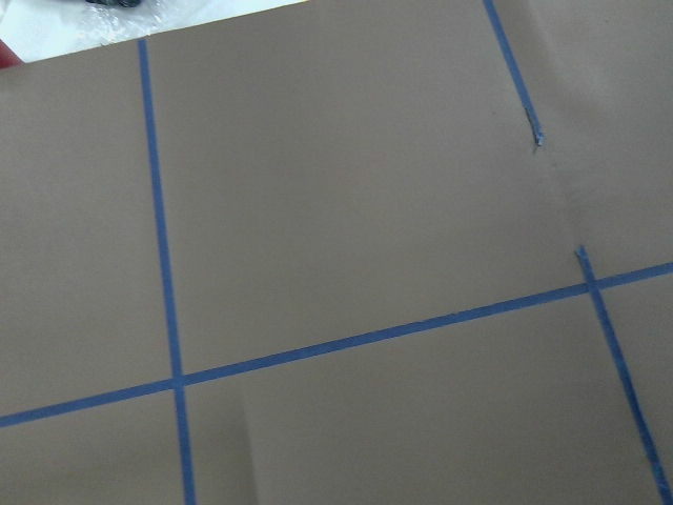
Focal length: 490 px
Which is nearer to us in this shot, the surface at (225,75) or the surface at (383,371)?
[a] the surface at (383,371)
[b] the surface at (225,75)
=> a
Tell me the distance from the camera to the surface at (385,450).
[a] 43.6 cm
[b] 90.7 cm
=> a
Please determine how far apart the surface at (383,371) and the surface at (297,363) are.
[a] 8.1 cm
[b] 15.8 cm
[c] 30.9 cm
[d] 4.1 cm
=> a
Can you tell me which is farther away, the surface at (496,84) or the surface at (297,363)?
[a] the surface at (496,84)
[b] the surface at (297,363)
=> a
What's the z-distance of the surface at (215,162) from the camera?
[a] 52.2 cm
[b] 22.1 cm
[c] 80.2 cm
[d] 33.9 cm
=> a
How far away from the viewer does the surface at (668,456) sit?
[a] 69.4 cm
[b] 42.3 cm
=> b
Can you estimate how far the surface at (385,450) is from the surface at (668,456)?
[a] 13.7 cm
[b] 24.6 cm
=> b
